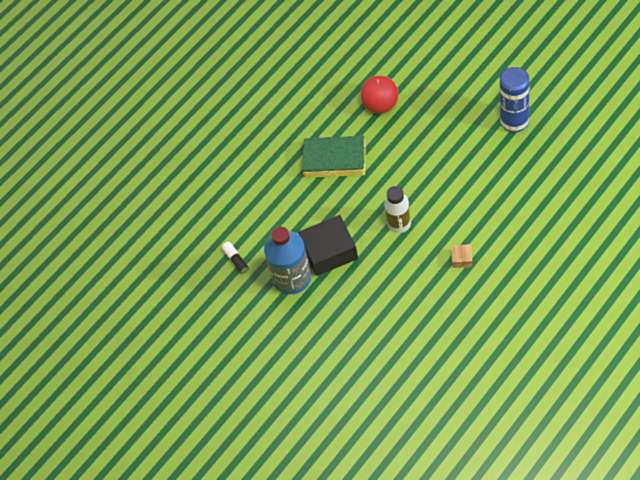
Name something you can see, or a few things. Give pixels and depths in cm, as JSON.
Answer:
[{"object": "bottle", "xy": [397, 210], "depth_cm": 243.3}, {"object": "box", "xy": [328, 245], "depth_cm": 244.4}]

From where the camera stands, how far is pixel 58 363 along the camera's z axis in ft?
7.987

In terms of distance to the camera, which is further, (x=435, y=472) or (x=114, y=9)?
(x=114, y=9)

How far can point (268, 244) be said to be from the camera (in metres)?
2.376

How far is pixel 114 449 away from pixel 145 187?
1.733 feet

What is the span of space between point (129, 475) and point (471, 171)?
0.818 metres

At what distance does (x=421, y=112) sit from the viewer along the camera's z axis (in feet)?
8.621

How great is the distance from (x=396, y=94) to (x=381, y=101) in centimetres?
3.5

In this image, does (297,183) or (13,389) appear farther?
(297,183)

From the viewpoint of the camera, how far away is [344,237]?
2448 mm

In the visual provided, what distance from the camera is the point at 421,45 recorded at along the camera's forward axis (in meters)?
2.713

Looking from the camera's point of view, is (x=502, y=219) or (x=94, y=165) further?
(x=94, y=165)

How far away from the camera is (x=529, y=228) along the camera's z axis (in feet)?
8.085

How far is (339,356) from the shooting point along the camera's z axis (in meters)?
2.375

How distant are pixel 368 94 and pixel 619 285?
58.5cm

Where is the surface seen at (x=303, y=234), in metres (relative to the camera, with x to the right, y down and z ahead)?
(-0.029, -0.010, 2.462)

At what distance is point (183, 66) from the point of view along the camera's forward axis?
275.8cm

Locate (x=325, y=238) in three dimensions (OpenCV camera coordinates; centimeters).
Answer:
(1.0, -0.3, 245.2)
